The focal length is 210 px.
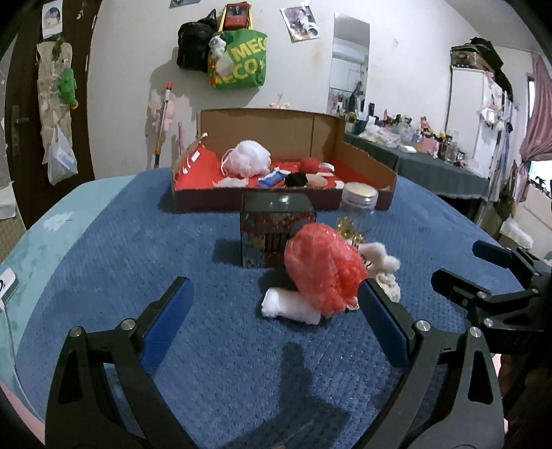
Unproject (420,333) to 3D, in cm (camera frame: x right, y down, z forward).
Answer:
(5.4, 4.2, 5.7)

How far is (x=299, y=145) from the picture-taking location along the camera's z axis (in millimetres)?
518

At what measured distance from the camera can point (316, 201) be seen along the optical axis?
311 millimetres

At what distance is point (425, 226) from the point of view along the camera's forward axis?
0.310 meters

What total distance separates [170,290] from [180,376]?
0.244ft

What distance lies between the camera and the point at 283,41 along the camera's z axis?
99.3cm

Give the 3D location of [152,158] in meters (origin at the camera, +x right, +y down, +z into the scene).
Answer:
(-0.831, -0.421, 1.242)

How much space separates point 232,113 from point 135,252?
38.6 cm

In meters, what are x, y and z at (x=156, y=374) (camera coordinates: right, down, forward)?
(-0.081, 0.106, 0.101)

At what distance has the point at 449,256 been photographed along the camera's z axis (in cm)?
23.7

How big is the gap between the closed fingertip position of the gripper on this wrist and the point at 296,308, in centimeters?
4.5

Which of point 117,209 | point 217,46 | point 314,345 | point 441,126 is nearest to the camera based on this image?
point 314,345

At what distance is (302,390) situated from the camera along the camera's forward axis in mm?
107

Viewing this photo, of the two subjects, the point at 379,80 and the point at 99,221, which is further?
the point at 379,80

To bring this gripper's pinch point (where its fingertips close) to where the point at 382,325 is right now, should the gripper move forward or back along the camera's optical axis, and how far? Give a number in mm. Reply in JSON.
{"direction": "back", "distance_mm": 54}

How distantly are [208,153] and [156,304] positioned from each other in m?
0.448

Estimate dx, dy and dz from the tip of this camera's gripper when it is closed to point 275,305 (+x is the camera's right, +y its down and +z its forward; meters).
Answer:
(0.001, 0.031, 0.026)

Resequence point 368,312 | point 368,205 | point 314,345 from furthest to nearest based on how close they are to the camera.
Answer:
point 368,205 → point 314,345 → point 368,312

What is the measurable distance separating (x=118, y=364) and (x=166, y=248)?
19.2cm

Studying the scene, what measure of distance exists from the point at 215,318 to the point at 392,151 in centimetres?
104.5

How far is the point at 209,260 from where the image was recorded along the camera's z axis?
0.693 ft

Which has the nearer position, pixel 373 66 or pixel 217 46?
pixel 217 46

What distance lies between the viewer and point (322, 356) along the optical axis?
13.0cm

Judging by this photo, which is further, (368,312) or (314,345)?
(314,345)

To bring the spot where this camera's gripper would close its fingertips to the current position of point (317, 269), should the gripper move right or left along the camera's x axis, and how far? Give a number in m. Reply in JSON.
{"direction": "right", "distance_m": 0.030}

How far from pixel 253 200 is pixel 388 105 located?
167.2cm

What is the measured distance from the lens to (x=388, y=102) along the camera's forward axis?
4.216 feet
